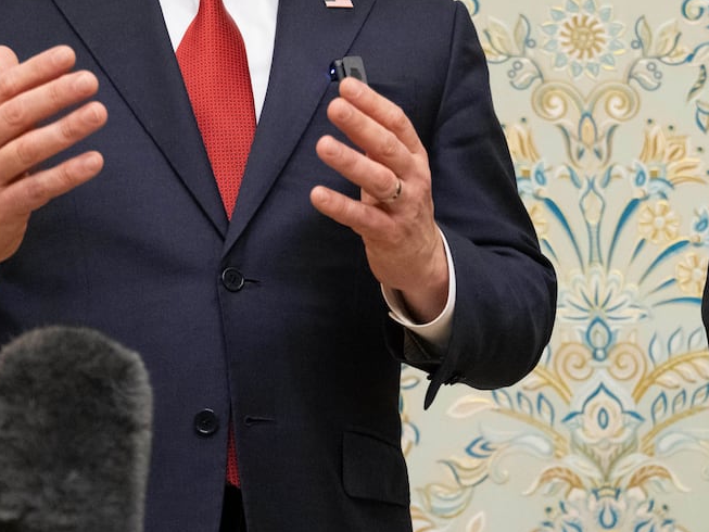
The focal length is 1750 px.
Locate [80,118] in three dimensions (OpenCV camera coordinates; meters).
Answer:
(-0.24, -0.13, 1.56)

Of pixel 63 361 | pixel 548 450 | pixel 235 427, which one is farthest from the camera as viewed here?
pixel 548 450

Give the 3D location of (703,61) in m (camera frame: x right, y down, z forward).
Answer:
(0.75, -0.44, 3.73)

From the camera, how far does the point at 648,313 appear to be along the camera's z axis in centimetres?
360

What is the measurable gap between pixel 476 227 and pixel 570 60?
1.80 meters

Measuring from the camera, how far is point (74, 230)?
1.91 metres

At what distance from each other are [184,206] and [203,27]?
272mm

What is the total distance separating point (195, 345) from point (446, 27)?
543mm

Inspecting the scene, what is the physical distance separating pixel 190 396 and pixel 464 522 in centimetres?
178

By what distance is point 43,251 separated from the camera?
191cm

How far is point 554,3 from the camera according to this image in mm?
3762

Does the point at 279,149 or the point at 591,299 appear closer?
the point at 279,149

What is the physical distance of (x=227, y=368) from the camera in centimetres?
183

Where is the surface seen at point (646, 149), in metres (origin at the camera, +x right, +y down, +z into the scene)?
(0.62, -0.25, 3.69)

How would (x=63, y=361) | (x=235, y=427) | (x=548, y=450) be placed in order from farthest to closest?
(x=548, y=450)
(x=235, y=427)
(x=63, y=361)

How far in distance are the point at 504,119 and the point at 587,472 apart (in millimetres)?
760

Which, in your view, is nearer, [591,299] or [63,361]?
[63,361]

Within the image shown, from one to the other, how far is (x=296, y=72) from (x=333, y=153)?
14.9 inches

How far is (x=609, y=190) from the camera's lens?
367 cm

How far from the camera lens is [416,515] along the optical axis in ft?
11.6

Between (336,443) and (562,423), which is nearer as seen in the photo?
(336,443)

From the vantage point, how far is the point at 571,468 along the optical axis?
3.53m

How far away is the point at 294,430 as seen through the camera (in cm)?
182
